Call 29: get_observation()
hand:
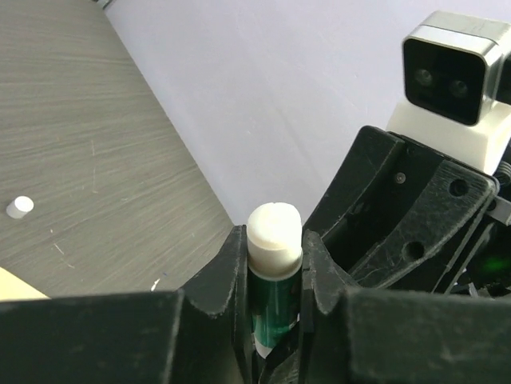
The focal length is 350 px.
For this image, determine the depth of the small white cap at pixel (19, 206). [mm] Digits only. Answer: 415
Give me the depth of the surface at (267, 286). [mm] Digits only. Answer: 112
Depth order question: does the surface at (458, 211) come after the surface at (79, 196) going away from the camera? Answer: no
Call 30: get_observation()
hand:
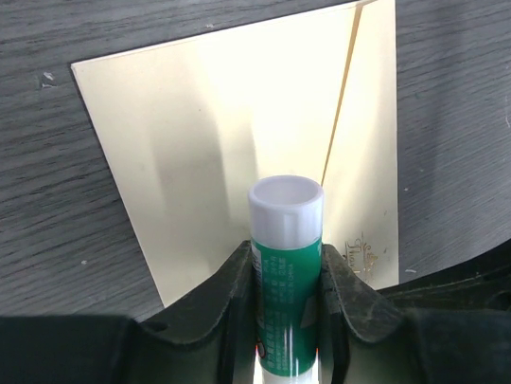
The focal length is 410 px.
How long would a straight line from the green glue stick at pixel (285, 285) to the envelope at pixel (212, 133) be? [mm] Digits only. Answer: 53
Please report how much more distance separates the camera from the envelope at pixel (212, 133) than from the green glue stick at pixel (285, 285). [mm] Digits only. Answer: 22
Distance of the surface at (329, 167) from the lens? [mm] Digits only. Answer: 158
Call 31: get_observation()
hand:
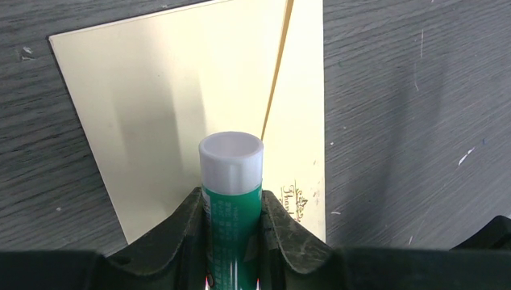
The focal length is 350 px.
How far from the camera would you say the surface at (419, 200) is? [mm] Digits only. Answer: 286
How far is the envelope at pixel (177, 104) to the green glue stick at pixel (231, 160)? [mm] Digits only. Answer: 43
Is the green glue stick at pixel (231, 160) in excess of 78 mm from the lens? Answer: yes
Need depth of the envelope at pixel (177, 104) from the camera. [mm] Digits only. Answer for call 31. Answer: 130
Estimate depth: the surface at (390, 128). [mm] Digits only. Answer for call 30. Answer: 166
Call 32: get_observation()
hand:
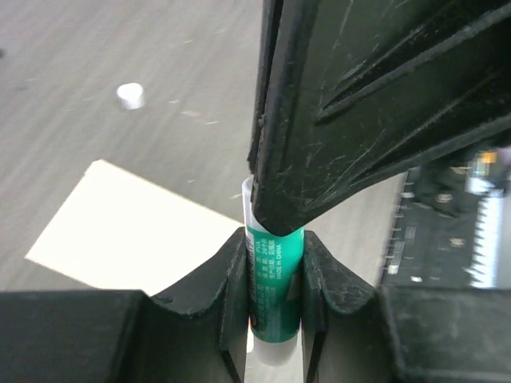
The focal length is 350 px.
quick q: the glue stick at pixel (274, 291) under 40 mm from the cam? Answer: no
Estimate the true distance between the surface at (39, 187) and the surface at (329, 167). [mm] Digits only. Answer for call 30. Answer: 97
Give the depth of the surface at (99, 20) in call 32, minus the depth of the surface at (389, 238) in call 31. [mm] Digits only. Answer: 161
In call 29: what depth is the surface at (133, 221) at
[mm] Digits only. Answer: 565
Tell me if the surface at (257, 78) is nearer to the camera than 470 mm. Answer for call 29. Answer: no
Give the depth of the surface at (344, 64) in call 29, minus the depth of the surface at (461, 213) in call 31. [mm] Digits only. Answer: 297
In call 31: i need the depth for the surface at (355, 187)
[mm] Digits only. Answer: 222
